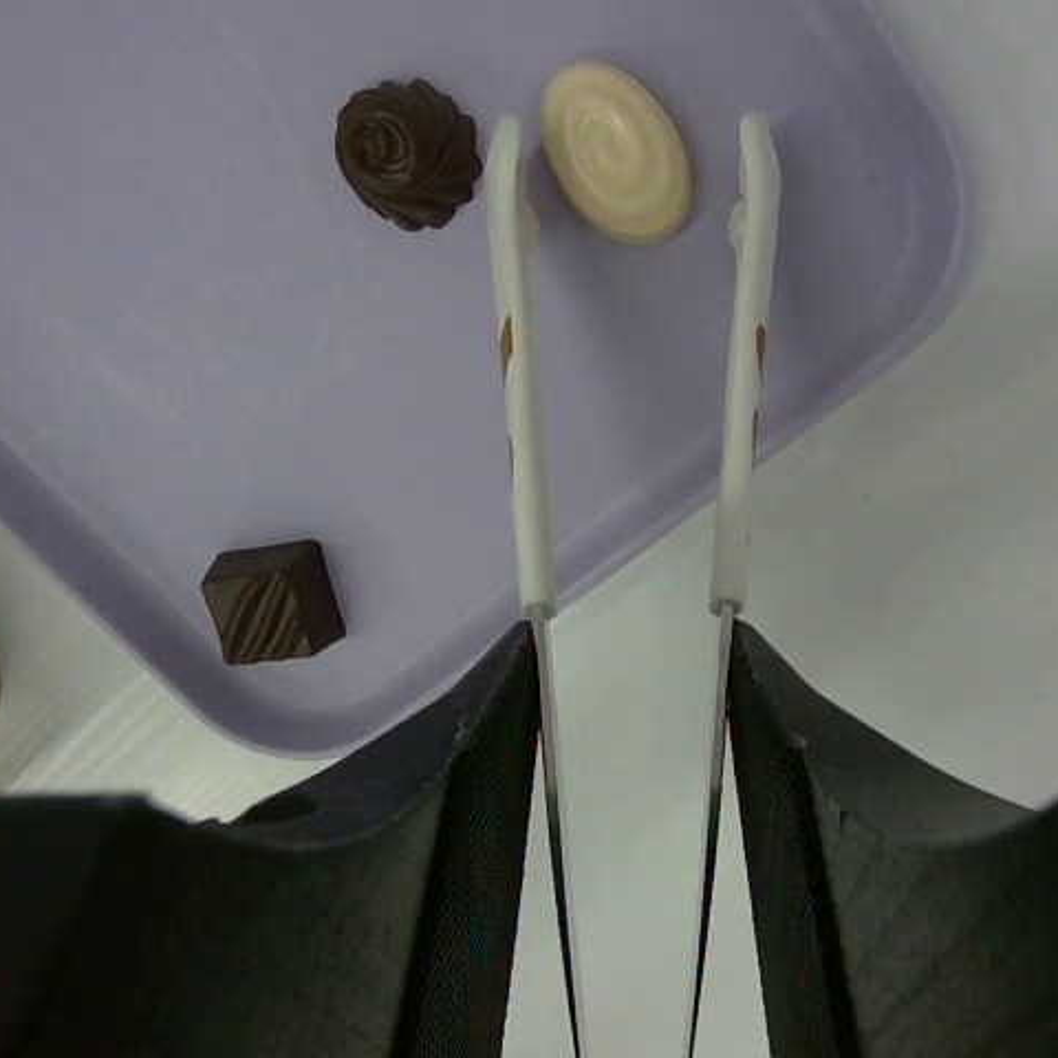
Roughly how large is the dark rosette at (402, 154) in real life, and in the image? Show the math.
Actual size ≈ 2.8 cm
Edges: (359, 198), (454, 103)
Apparent size = √((454 − 359)² + (198 − 103)²) = 134 px
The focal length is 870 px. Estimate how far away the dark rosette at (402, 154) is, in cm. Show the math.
Distance from the camera = focal length × actual size / apparent size = 870 × 2.8 / 134 = 18.2 cm
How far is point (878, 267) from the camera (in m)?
0.189
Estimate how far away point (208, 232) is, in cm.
19.1
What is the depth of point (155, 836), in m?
0.038
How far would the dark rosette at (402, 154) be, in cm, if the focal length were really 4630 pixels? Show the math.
Distance from the camera = focal length × actual size / apparent size = 4630 × 2.8 / 134 = 96.7 cm
